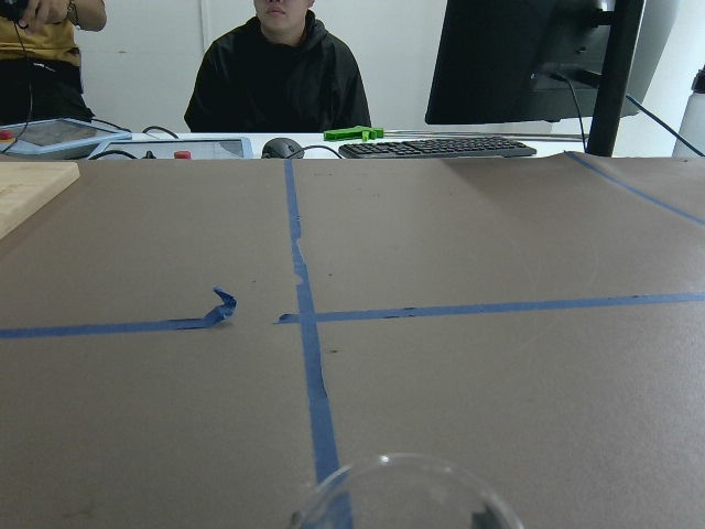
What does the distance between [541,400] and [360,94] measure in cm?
151.5

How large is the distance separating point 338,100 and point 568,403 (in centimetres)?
146.0

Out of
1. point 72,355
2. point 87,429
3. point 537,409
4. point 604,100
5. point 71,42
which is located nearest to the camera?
point 87,429

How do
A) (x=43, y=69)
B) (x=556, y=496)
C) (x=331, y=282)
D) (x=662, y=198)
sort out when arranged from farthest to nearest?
(x=43, y=69)
(x=662, y=198)
(x=331, y=282)
(x=556, y=496)

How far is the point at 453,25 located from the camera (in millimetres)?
687

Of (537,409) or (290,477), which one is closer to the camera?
(290,477)

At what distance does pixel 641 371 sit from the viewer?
0.281 metres

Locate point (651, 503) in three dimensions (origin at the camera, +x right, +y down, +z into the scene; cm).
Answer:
(11.9, 9.6, 20.2)

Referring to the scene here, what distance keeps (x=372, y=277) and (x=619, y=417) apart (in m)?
0.183

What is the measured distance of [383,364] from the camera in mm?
278

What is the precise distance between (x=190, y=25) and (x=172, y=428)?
2.422 meters

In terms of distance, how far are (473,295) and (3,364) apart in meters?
0.282

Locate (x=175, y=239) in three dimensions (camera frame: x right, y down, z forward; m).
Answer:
(-0.148, -0.019, 0.423)

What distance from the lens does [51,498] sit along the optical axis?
193 millimetres

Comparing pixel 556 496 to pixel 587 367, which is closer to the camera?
pixel 556 496

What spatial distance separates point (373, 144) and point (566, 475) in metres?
1.014

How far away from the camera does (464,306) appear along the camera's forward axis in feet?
1.115

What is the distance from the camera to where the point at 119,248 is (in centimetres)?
40.3

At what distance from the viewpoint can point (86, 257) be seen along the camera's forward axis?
38.6 cm

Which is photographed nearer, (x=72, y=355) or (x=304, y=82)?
(x=72, y=355)

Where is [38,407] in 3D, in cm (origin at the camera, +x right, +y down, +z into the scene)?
(-14.8, 6.8, 23.8)

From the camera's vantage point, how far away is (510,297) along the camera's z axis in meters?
0.353

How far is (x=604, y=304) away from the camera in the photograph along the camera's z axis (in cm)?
34.8
